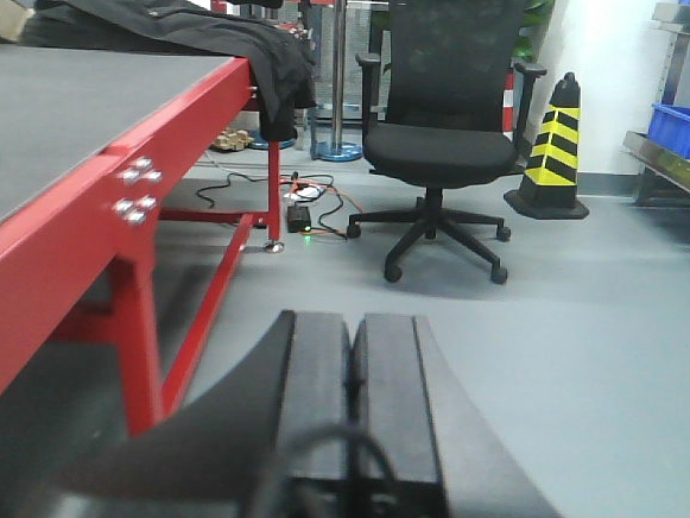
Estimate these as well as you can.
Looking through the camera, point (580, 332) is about 69.7 in away.
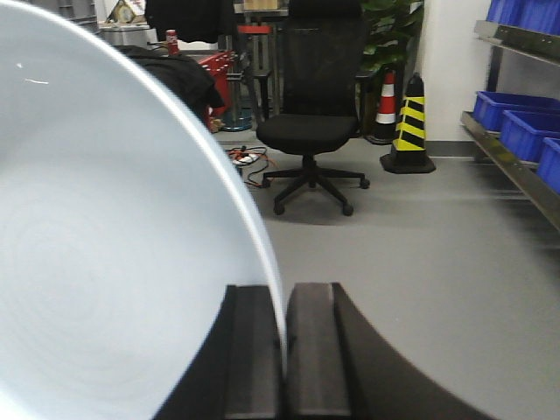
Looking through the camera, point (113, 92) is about 4.9 in away.
